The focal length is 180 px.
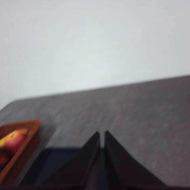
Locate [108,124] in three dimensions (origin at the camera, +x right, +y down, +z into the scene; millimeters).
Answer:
(44, 97, 587)

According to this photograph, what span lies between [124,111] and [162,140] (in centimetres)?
18.7

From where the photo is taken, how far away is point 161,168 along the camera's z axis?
396mm

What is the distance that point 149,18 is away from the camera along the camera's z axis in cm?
63.4

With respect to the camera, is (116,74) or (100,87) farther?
(100,87)

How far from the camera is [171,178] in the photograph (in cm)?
37.0

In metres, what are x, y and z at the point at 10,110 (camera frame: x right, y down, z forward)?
(-0.427, 0.080, 0.928)

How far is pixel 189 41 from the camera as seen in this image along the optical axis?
632 millimetres

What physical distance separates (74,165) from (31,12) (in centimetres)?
81.2

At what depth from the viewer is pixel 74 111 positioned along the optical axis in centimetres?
72.3

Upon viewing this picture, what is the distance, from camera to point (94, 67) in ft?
2.622

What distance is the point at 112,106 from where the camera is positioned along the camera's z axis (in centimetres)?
67.3

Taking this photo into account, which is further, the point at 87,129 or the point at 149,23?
the point at 149,23

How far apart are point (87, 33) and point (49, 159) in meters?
0.493

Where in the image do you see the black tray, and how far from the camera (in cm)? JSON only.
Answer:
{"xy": [57, 162], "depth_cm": 51.0}

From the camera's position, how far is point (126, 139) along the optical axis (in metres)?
0.505

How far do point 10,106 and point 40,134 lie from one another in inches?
15.68

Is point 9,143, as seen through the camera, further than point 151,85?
No
